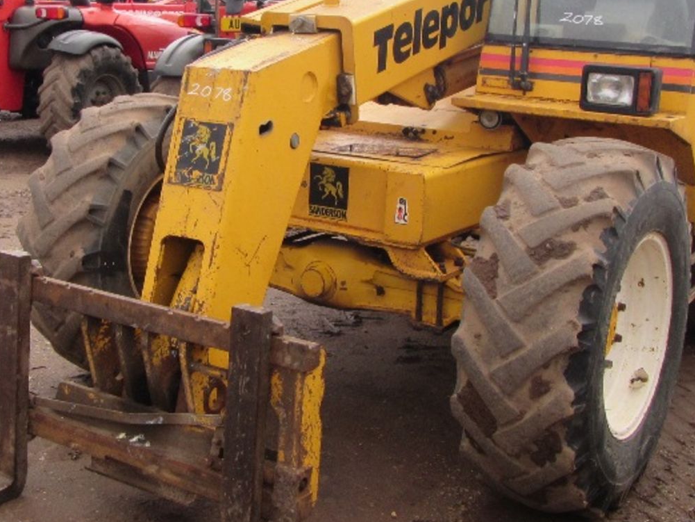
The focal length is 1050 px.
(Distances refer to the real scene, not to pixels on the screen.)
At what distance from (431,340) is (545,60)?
1879 mm

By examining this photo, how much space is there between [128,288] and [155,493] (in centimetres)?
103

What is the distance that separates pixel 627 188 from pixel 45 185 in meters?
2.21

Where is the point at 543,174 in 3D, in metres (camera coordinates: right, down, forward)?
(0.65, -0.29, 3.54)

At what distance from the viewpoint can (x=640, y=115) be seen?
13.0 feet

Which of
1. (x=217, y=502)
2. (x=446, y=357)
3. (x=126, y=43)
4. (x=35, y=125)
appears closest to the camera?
(x=217, y=502)

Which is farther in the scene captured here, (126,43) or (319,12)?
(126,43)

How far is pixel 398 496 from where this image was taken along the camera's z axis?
155 inches

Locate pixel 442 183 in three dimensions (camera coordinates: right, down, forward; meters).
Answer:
(0.36, -0.29, 3.94)

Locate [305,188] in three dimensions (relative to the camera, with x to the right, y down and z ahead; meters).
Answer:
(-0.17, -0.28, 4.08)

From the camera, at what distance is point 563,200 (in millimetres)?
3451

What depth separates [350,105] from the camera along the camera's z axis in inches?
147

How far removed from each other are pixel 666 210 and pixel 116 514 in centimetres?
222

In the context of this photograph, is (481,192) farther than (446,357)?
No

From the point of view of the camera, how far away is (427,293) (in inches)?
159

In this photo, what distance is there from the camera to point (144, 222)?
4.12 m

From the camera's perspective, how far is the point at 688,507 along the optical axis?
4.02 m

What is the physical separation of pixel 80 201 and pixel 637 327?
7.18 ft

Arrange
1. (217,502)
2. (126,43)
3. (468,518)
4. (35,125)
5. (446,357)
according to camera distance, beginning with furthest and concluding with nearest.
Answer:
(35,125) > (126,43) > (446,357) > (468,518) > (217,502)

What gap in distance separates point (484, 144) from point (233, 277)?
1.53 meters

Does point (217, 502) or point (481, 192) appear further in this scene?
point (481, 192)

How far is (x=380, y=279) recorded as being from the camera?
13.4 ft

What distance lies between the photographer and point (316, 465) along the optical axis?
10.2 ft
